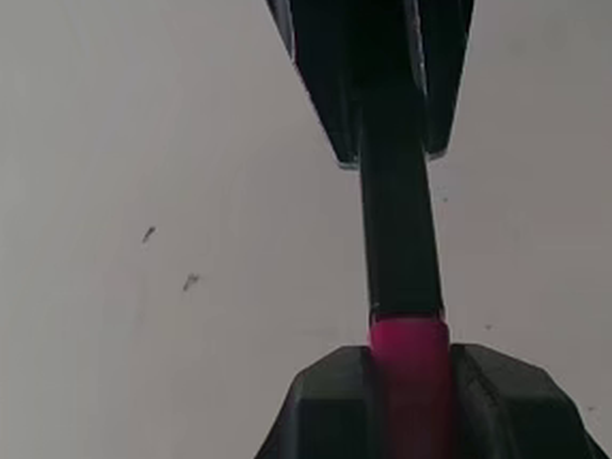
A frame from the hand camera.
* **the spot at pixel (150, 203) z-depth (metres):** 0.25
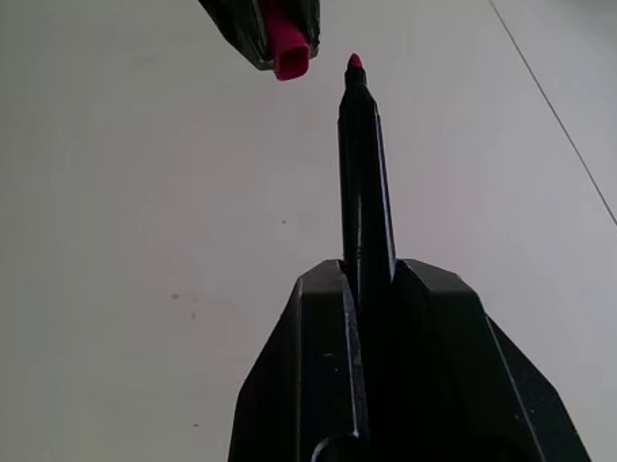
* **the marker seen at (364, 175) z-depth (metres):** 0.10
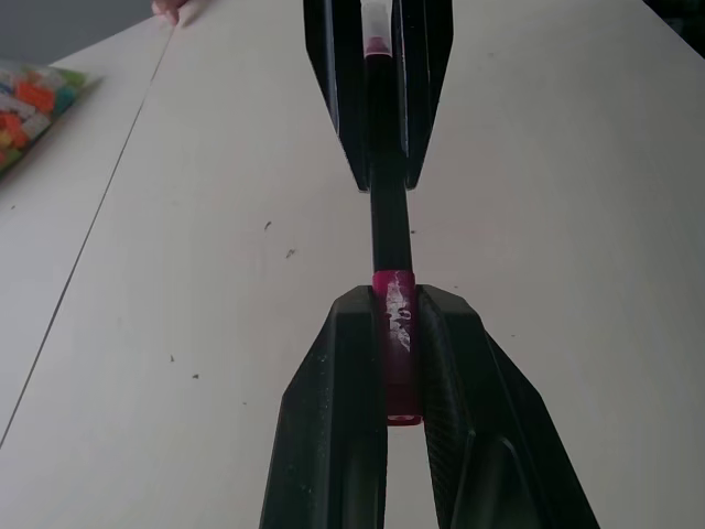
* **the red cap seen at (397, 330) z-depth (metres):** 0.09
